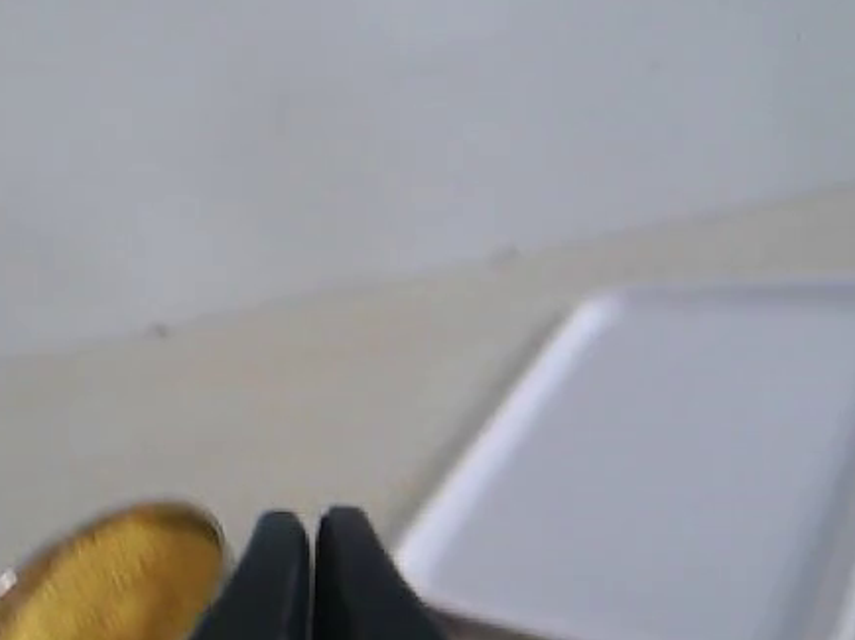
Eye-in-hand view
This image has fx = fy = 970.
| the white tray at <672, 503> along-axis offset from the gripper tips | 27.6 centimeters. |
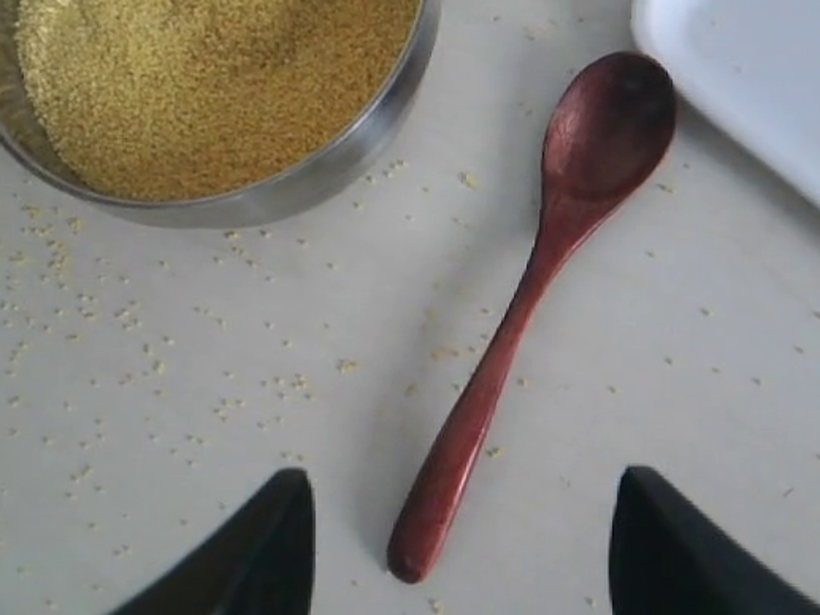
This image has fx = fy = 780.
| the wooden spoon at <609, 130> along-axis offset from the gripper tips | 16.1 centimeters. |
